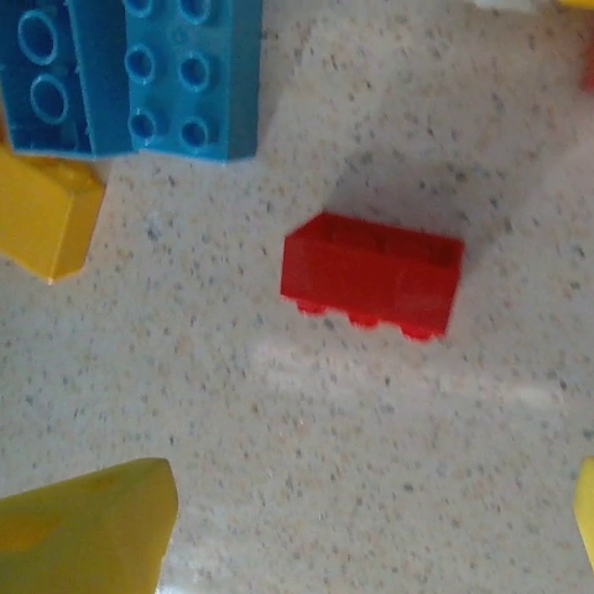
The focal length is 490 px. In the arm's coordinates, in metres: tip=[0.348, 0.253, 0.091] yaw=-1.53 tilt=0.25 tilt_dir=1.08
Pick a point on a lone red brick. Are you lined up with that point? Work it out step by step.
Lone red brick: pixel (371, 275)
Where the gripper would land: (422, 329)
Gap right in the picture ≈ -0.010 m
Gap up in the picture ≈ 0.027 m
Picture right, in the arm's axes = (cos(yaw), sin(yaw)) = (cos(-1.53), sin(-1.53)) = (0.041, -0.999)
Picture up, in the arm's axes = (-sin(yaw), cos(yaw)) = (0.999, 0.041)
Move = gap right · picture right + gap up · picture up = -0.010 · (0.041, -0.999) + 0.027 · (0.999, 0.041) = (0.027, 0.011) m
Target = tip + move = (0.348, 0.253) + (0.027, 0.011) = (0.375, 0.264) m
Distance to move = √(0.027² + 0.011²) = 0.029 m
Lined up (within 0.02 m)? 0.029 ≥ 0.02, so no
